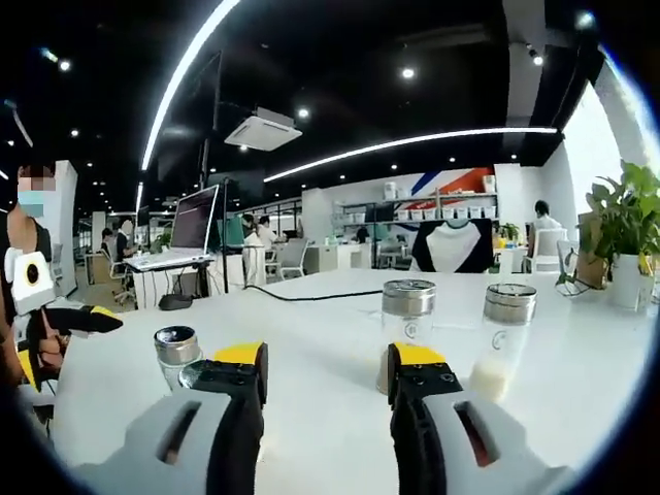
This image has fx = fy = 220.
nearest to cam (pixel (451, 154)|pixel (312, 202))	pixel (451, 154)
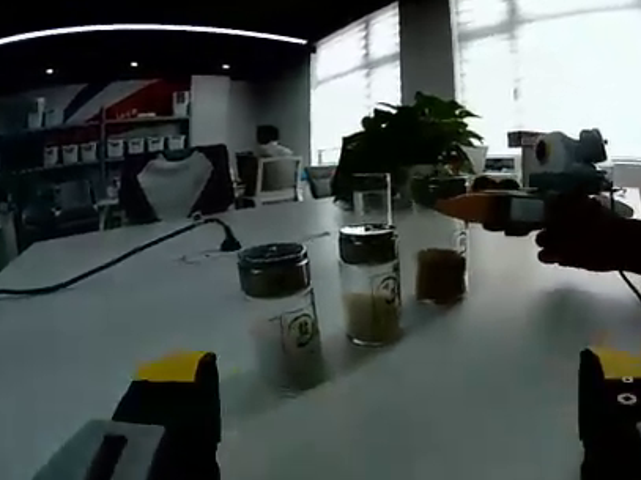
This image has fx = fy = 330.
nearest to cam (pixel (400, 10)|pixel (515, 417))	pixel (515, 417)
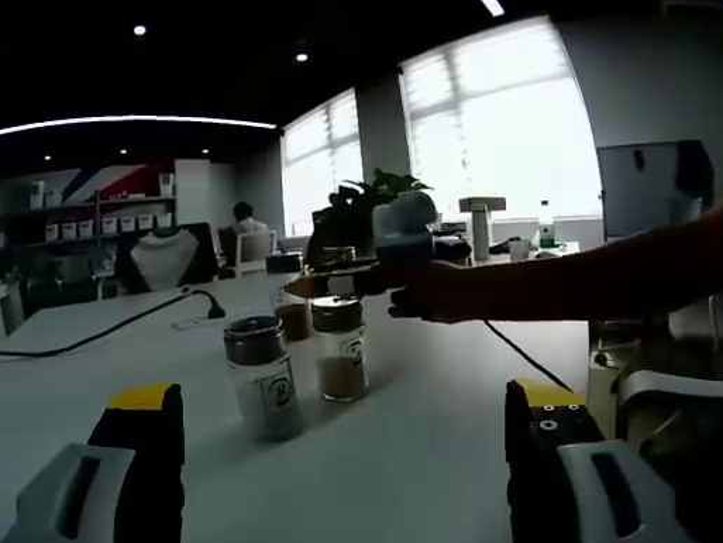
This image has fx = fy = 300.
nearest to cam (pixel (402, 398)|pixel (416, 292))	pixel (402, 398)
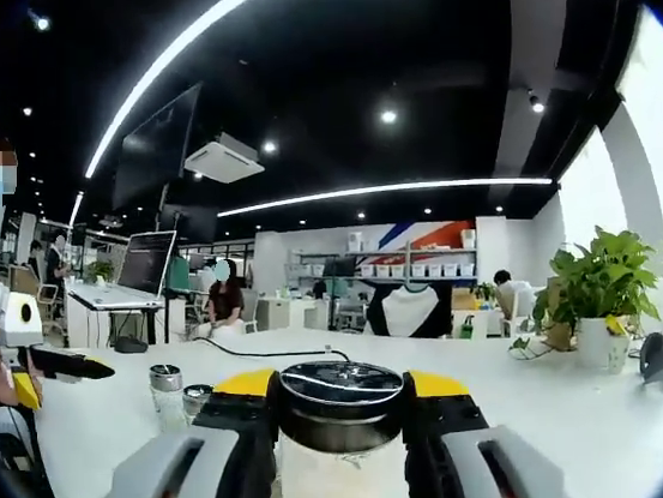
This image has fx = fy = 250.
nearest to cam (pixel (125, 258)|pixel (265, 78))	pixel (125, 258)
